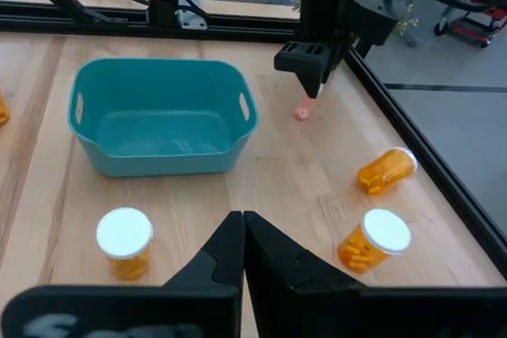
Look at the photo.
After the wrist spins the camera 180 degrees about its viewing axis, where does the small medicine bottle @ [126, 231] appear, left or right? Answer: right
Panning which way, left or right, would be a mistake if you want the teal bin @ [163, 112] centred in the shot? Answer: right
